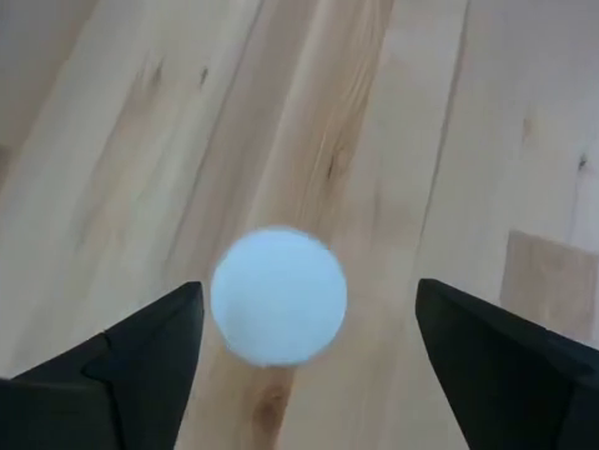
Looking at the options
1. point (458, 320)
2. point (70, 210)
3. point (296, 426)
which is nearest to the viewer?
point (458, 320)

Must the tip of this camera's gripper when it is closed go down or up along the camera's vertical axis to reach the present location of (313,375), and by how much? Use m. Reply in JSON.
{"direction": "down", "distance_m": 0.050}

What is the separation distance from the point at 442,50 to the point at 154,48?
0.171m

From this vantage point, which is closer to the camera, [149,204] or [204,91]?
[149,204]

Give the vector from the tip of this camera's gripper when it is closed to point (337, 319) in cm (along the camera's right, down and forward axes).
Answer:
(1.0, 1.1, 2.3)

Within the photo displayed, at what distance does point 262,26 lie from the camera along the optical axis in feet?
0.796

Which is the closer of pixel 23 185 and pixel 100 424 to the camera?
pixel 100 424

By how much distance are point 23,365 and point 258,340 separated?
13.1 centimetres

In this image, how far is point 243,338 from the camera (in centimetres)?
13.0

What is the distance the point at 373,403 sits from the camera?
0.616 ft

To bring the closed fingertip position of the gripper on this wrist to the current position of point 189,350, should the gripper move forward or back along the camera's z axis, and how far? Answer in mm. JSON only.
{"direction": "back", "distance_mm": 19}

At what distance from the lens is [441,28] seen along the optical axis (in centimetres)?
25.0

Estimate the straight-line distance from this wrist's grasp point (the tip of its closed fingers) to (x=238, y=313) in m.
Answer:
0.033

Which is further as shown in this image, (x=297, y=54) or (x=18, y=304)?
(x=297, y=54)

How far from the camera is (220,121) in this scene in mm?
223

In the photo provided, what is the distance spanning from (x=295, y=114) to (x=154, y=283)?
11.9 centimetres

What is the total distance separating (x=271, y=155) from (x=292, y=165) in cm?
1.3

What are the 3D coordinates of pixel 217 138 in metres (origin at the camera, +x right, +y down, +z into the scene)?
(-0.045, -0.048, 0.220)

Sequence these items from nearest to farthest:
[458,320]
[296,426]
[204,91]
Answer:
1. [458,320]
2. [296,426]
3. [204,91]

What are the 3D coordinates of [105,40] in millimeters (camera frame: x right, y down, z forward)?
(-116, -110, 234)

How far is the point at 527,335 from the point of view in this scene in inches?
2.93

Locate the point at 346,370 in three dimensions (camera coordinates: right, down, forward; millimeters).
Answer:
(22, 68, 191)

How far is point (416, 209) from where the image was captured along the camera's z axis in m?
0.216

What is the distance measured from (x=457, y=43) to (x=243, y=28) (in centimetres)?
12.8

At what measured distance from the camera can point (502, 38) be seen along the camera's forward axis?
0.823 feet

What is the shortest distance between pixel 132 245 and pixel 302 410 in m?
0.115

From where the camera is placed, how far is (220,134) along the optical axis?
0.221 metres
